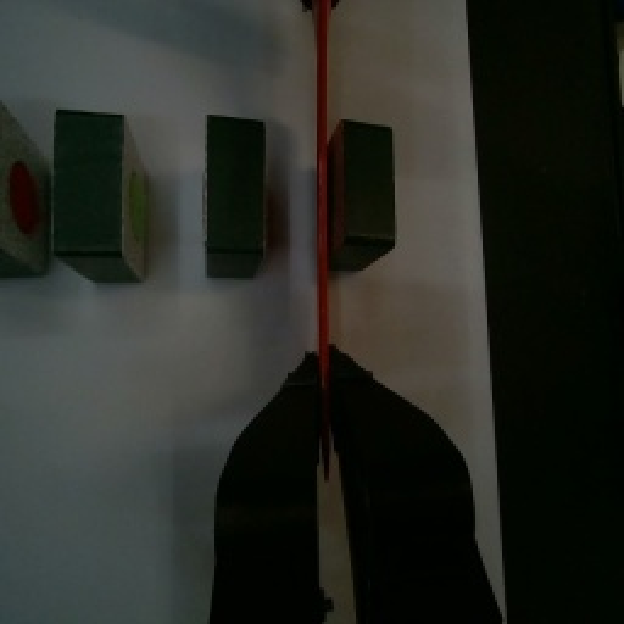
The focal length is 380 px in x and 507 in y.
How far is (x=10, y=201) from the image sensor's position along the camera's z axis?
0.349ft

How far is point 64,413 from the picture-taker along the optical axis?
13.1 centimetres

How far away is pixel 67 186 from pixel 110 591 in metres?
0.102

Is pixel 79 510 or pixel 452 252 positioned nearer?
pixel 79 510

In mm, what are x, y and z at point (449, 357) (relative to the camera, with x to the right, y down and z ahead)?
(59, 14, 162)

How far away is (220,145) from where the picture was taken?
0.113 metres

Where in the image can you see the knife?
(320, 171)

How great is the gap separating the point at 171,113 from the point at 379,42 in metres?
0.095

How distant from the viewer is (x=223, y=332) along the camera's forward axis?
0.474 feet

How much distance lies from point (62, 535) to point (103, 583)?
19mm

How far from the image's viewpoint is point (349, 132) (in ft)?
0.419

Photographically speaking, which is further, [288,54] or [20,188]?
[288,54]

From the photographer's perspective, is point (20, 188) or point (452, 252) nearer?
point (20, 188)

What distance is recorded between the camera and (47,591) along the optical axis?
125 mm

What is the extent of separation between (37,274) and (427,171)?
0.156 meters

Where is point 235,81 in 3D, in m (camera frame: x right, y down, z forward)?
(-0.033, -0.072, 0.155)

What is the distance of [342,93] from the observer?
0.540 ft

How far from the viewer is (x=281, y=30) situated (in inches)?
6.34
